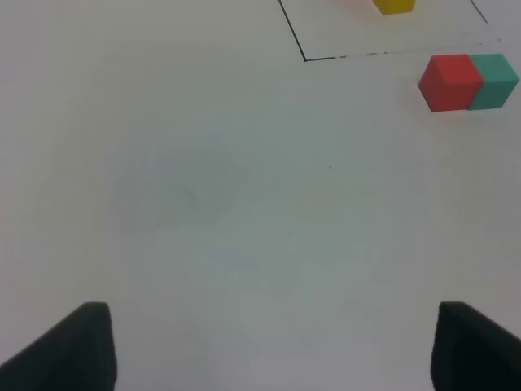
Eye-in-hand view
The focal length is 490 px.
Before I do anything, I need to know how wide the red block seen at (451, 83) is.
roughly 5.9 centimetres
